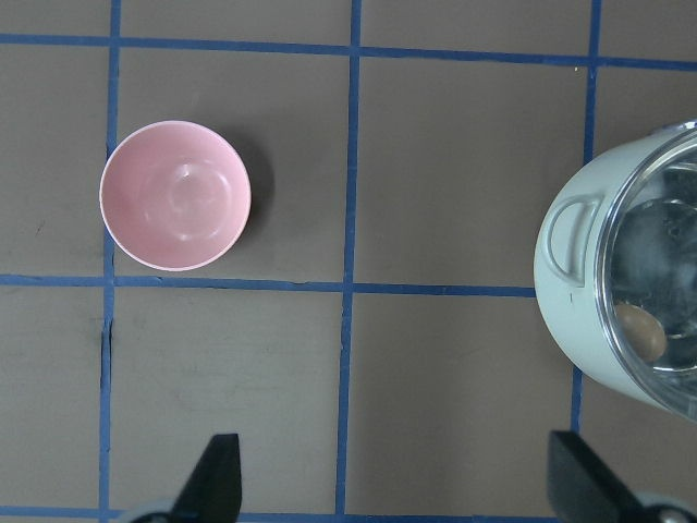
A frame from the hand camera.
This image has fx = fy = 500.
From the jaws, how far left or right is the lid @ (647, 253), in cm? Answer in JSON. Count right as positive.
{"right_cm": 27.3}
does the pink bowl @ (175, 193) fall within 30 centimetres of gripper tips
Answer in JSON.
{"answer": false}
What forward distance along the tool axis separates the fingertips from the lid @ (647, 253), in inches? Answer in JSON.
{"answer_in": 12.9}
